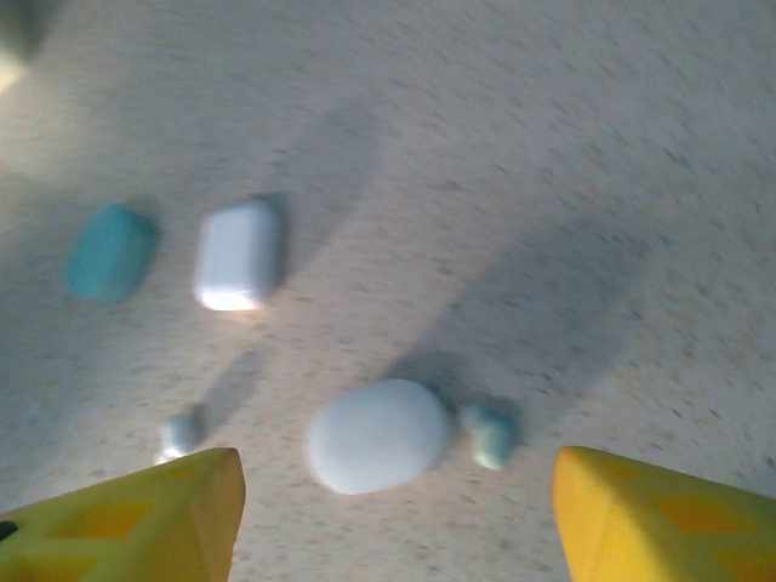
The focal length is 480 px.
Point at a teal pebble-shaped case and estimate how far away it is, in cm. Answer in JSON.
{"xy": [109, 251], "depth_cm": 27.0}
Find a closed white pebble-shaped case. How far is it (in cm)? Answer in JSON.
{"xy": [376, 434], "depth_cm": 18.6}
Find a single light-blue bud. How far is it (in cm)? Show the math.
Position in the image: (491, 434)
Opposite edges: (483, 404), (504, 467)
Size in the image = √((504 - 483)² + (467 - 404)²) = 66 px
Actual size ≈ 2.7 cm
Distance = focal length · actual size / size in the image = 480 · 2.7 / 66 = 19.6 cm
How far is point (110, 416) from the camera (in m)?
0.268
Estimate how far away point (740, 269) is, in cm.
18.2
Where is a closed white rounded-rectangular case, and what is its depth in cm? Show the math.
Position in the image: (239, 252)
Opposite edges: (238, 309), (244, 201)
Size in the image = √((244 - 238)² + (309 - 201)²) = 108 px
Actual size ≈ 5.8 cm
Distance = focal length · actual size / size in the image = 480 · 5.8 / 108 = 25.8 cm
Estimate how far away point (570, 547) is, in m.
0.086
